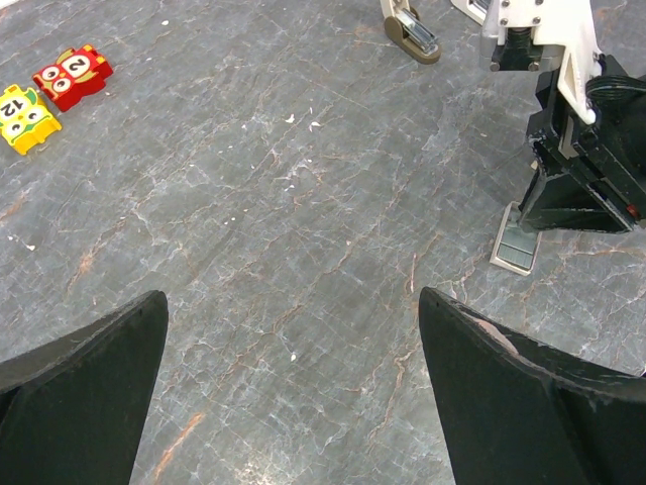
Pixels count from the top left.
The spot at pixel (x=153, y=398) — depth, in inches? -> Approximately 12.8 inches.
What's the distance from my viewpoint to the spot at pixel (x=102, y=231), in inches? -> Somewhere near 15.0 inches.
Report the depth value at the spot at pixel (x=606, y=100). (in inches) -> It's roughly 9.6 inches from the lens.
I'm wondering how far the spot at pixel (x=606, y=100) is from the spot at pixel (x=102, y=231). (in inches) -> Roughly 15.1 inches.
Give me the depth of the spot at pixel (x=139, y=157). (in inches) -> Looks like 16.2 inches.
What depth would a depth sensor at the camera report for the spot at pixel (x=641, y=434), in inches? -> I'd estimate 2.2 inches.
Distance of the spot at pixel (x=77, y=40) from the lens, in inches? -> Depth: 18.6 inches.
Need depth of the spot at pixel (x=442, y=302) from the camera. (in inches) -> Maybe 5.1 inches.
